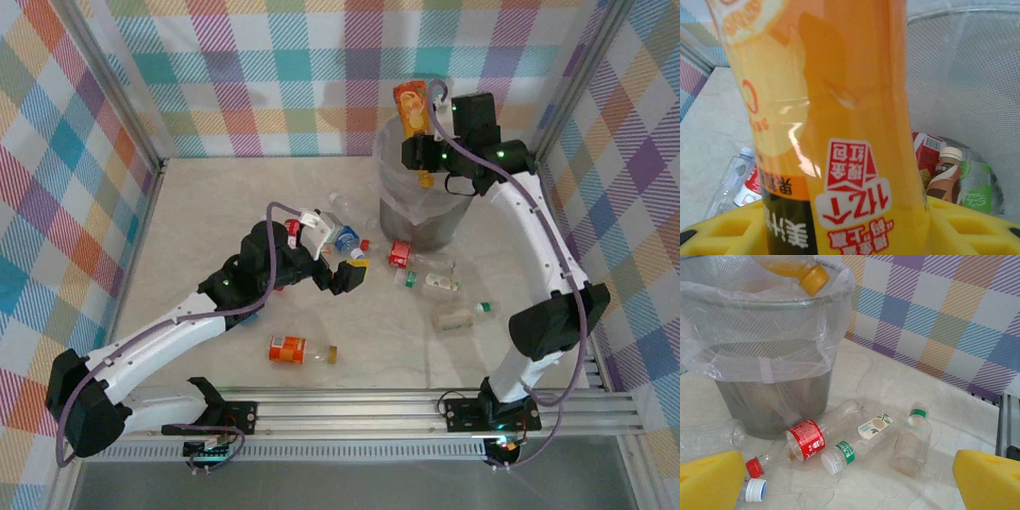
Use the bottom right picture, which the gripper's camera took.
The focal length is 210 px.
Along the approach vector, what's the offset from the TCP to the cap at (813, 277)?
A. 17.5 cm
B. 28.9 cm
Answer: A. 17.5 cm
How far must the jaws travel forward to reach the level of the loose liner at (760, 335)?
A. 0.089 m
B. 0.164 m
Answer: B. 0.164 m
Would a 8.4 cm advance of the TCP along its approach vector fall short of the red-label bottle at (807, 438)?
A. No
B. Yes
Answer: B. Yes
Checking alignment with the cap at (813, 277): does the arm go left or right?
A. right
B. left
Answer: B. left
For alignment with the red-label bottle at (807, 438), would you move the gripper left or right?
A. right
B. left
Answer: B. left
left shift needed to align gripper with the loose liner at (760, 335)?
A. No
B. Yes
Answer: B. Yes
